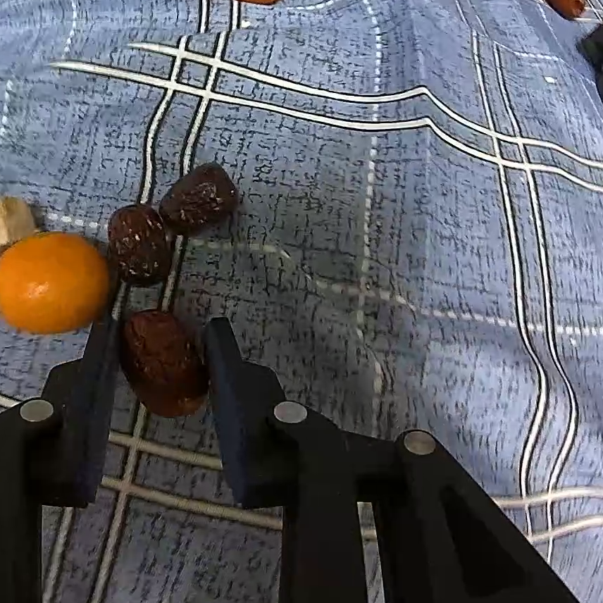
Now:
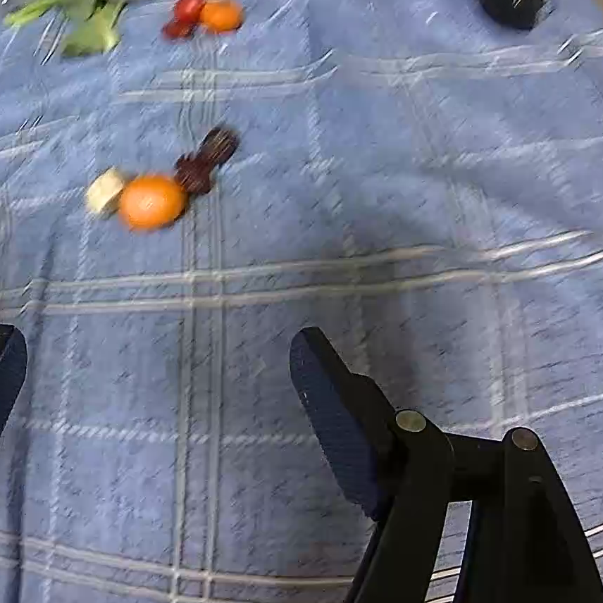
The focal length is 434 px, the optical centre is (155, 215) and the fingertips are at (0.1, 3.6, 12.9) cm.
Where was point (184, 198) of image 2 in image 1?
[113, 284]
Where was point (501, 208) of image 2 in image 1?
[586, 438]
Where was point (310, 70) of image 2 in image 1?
[376, 108]
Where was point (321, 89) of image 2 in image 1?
[388, 146]
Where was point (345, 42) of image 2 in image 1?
[437, 79]
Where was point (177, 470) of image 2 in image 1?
out of view
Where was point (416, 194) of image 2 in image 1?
[498, 394]
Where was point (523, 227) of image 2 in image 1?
[597, 470]
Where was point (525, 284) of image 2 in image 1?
[569, 536]
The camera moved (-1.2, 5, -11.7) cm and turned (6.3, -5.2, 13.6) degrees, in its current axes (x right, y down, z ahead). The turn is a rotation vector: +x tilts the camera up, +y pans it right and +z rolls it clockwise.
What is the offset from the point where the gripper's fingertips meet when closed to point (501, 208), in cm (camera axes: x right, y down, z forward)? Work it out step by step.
In image 1: (586, 438)
Lens distortion: too large to triangulate
Depth by eye ≈ 17.2 cm
Right of the camera ≈ 17.9 cm
Down from the camera ≈ -0.4 cm
From the fingertips = (right, down, depth) - fingertips = (17.9, -0.4, 17.2) - (0.1, 3.6, 12.9) = (17.8, -4.0, 4.3) cm
Between the fingers? no
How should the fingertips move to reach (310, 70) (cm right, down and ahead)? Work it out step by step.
In image 1: (376, 108)
Lens distortion: noticeable, but triangulation still works here
Corrected for the turn = (376, 108) rotated by (-6.3, 5.2, -13.6) degrees = (394, 99)
Disparity in x = 394 - 310 = 84 px
Pixels from centre = 394 - 155 = 239 px
Depth = (focal length × move right - pixels from centre × move ahead) / disparity = (434 × (-1.2) - 239 × (-11.7)) / 84 = (-520.8 - (-2796.3)) / 84 = 2275.5 / 84 = 27.1 cm
Right of the camera ≈ 10.5 cm
Down from the camera ≈ -9.9 cm
From the fingertips = (right, down, depth) - fingertips = (10.5, -9.9, 27.1) - (0.1, 3.6, 12.9) = (10.4, -13.5, 14.2) cm
Between the fingers? no
